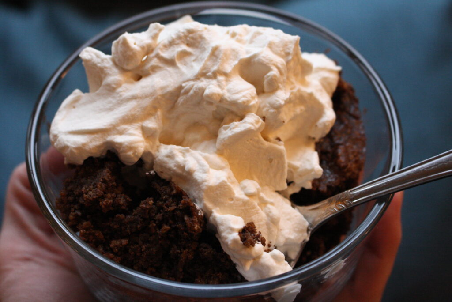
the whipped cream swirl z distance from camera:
19.3 cm
